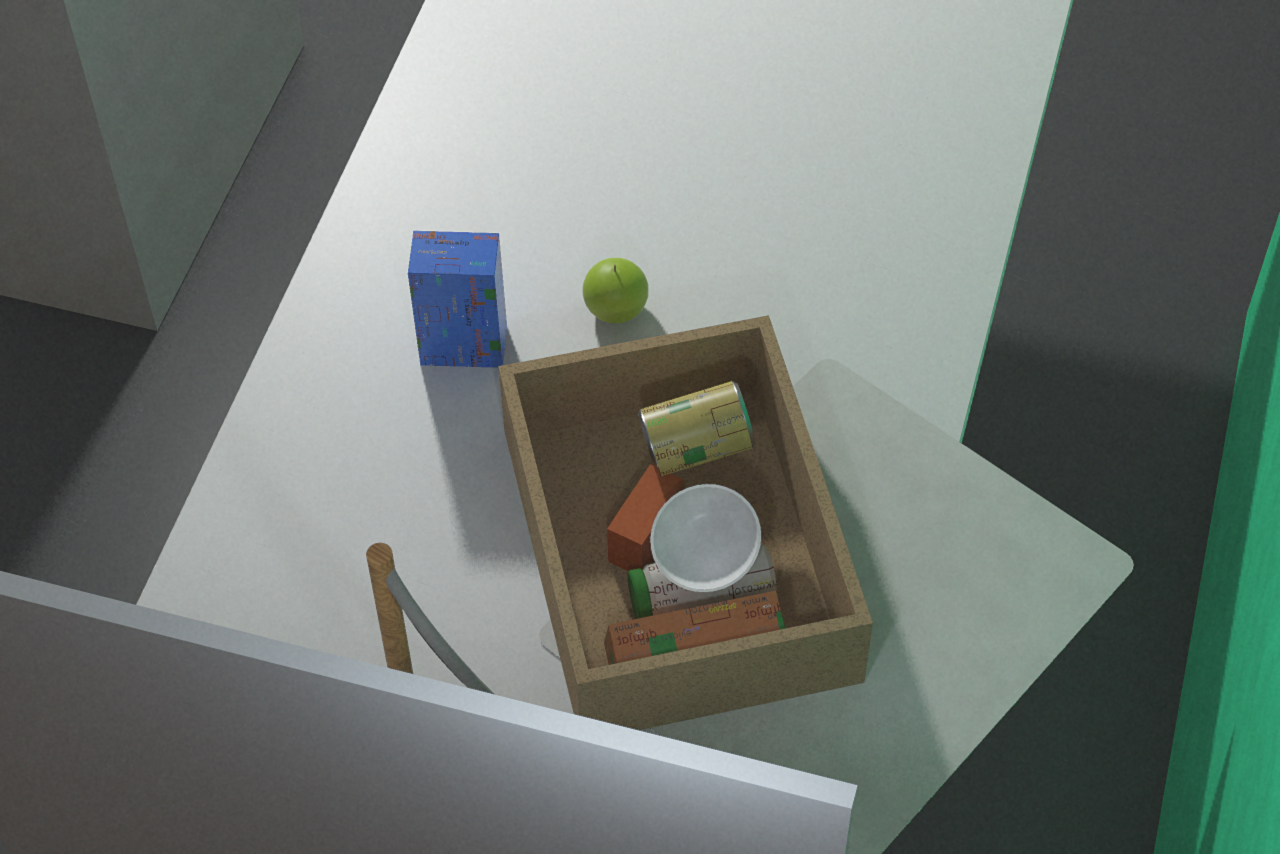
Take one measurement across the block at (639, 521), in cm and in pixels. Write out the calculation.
Real span: about 10.5 cm
Endpoints: (620, 567), (659, 476)
Span in the image = sqrt((659 - 620)^2 + (567 - 476)^2) = 99 px
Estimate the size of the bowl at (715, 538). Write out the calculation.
Real span: about 11.3 cm
Endpoints: (651, 538), (760, 538)
Span in the image = 760 - 651 = 109 px
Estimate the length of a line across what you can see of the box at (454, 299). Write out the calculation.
Real span: about 10.2 cm
Endpoints: (411, 299), (504, 299)
Span in the image = 504 - 411 = 93 px
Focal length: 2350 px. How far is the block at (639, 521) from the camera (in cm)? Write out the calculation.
Depth = focal length * real span / span in the image = 2350 * 10.5 / 99 = 249.2 cm
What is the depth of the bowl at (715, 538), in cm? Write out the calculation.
Depth = focal length * real span / span in the image = 2350 * 11.3 / 109 = 243.6 cm
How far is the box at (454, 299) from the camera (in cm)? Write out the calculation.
Depth = focal length * real span / span in the image = 2350 * 10.2 / 93 = 257.7 cm
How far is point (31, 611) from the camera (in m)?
1.875
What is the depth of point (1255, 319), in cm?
348.1
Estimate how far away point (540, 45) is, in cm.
297.1
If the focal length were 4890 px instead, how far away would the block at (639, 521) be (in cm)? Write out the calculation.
Depth = focal length * real span / span in the image = 4890 * 10.5 / 99 = 518.6 cm
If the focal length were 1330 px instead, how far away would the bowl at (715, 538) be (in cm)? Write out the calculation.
Depth = focal length * real span / span in the image = 1330 * 11.3 / 109 = 137.9 cm
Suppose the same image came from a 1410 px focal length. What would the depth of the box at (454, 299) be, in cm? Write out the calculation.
Depth = focal length * real span / span in the image = 1410 * 10.2 / 93 = 154.6 cm
